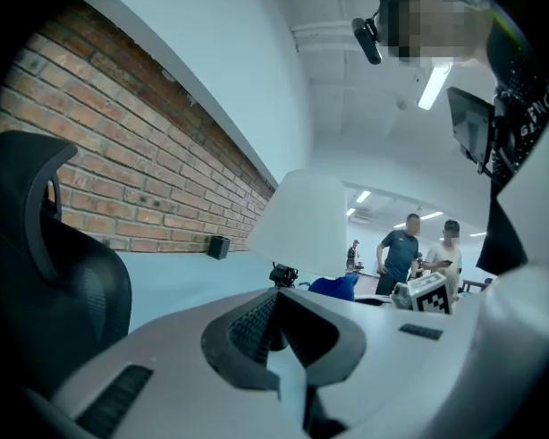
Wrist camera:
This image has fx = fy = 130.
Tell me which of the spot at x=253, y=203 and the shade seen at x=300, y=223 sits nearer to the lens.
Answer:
The shade seen at x=300, y=223.
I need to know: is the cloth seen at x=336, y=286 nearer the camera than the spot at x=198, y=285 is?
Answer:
Yes.
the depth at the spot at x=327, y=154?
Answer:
2.294m.
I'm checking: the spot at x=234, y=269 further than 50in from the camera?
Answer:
No.
